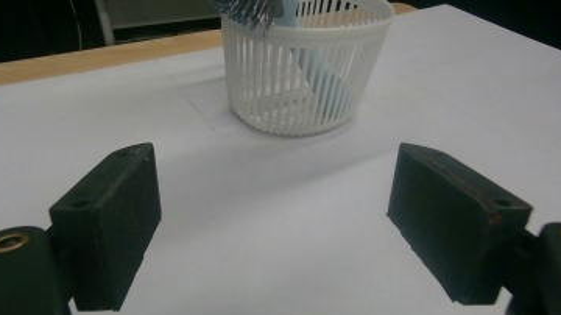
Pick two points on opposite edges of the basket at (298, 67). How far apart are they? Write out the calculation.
Actual size ≈ 12.0 cm
Edges: (226, 67), (373, 67)
Size in pixels = 373 - 226 = 147 px
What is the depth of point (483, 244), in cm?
7.5
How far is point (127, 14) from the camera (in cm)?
149.5
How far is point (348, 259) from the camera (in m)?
0.211
